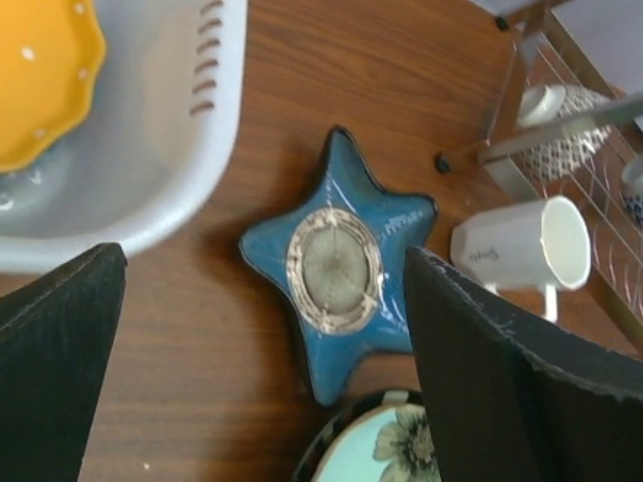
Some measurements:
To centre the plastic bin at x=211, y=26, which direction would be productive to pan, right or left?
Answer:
left
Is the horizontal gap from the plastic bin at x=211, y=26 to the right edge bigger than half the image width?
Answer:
yes
